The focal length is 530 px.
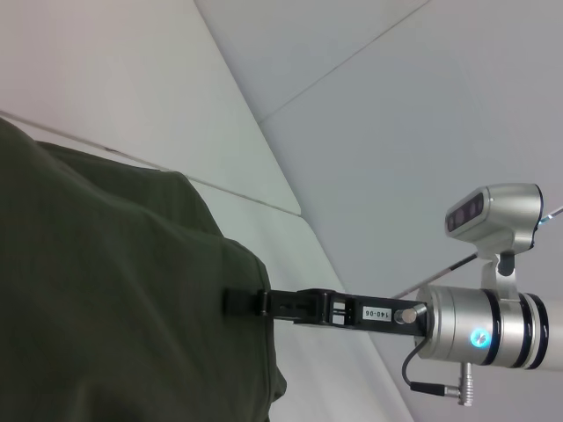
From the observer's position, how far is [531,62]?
78.1 centimetres

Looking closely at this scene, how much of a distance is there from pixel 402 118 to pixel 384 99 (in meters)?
0.044

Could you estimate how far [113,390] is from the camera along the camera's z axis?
0.262 metres

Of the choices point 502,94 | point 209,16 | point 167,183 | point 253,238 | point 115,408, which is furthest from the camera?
point 209,16

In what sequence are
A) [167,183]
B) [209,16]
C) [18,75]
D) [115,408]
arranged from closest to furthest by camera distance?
[115,408] → [18,75] → [167,183] → [209,16]

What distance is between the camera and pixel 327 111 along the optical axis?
91.6cm

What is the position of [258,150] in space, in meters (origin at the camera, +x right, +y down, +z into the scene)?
(-0.029, -0.104, 0.868)

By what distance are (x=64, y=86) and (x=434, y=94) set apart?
22.66 inches

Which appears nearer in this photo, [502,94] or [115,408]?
[115,408]

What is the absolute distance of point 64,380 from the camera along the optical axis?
0.799 feet

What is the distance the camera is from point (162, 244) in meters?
0.355

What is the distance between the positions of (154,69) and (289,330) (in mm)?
356

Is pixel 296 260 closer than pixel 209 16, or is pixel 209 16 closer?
pixel 296 260

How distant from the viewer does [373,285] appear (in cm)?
85.4

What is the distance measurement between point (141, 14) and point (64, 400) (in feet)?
2.006

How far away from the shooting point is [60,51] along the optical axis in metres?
0.484

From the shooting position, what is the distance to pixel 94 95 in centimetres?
49.4

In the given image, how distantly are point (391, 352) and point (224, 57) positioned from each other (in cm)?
60.3

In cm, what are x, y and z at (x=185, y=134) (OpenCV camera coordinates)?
(-10.7, -9.4, 63.4)

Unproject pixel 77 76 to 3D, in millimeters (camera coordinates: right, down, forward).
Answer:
(-178, -124, 486)

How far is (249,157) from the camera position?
80.5 centimetres

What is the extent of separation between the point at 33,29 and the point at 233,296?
0.292m

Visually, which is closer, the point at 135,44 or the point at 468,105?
the point at 135,44
